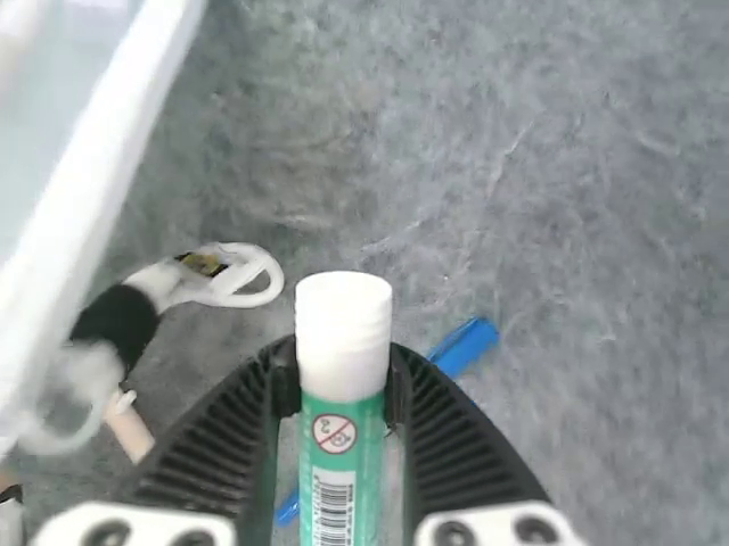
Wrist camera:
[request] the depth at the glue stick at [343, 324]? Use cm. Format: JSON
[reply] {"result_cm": 11.3}
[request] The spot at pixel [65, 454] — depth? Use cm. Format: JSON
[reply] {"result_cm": 24.6}
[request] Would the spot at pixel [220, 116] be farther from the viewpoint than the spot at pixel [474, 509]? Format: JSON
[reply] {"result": true}
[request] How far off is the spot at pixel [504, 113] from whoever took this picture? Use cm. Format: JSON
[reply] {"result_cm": 22.3}
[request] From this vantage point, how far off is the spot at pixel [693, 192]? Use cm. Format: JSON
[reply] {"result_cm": 23.1}
